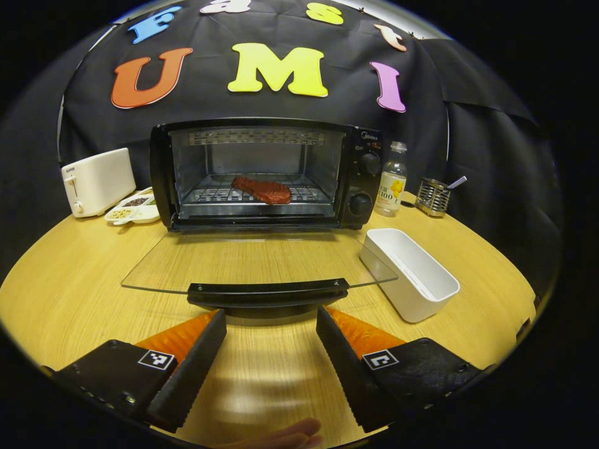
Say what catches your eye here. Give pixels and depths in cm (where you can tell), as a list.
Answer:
- electric oven (264, 174)
- dark handle (268, 293): 14.1 cm

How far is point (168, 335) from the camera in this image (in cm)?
8.2

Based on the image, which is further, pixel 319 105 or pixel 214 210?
pixel 319 105

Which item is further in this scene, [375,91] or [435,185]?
[375,91]

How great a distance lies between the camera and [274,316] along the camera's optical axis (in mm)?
151

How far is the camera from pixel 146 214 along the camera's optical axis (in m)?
0.31

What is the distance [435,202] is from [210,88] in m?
0.75

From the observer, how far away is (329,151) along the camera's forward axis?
0.29 m

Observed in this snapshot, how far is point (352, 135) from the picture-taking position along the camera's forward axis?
237mm

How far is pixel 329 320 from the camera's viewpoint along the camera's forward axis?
11.9cm

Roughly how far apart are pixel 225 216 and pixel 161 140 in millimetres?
161

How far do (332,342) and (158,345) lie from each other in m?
0.10

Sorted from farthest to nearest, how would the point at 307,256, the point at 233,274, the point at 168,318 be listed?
1. the point at 307,256
2. the point at 233,274
3. the point at 168,318

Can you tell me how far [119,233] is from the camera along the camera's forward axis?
258 millimetres

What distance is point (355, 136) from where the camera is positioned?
0.780 ft

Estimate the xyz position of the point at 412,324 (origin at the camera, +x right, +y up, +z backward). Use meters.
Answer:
(0.124, -0.117, -0.162)

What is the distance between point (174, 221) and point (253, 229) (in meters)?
0.12

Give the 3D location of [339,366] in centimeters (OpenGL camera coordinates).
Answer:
(2.6, -8.9, -8.3)
